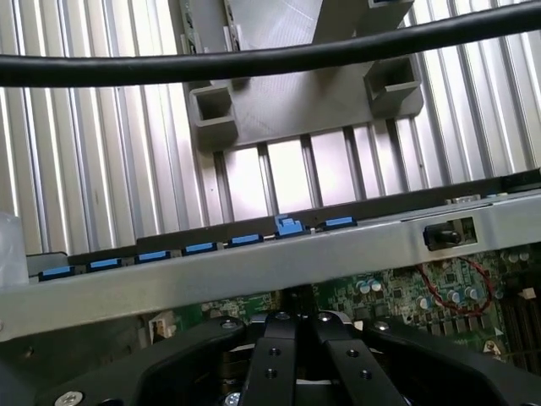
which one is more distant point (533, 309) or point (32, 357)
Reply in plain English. The more distant is point (533, 309).
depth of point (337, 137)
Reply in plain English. Somewhere near 29.9 cm.
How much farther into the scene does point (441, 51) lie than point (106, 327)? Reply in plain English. That's about 10.8 cm.
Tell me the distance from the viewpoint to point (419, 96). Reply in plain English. It's roughly 29.6 cm from the lens.
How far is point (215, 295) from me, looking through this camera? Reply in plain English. The camera is 11.7 cm from point (215, 295).
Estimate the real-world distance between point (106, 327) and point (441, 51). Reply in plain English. roughly 35.7 cm
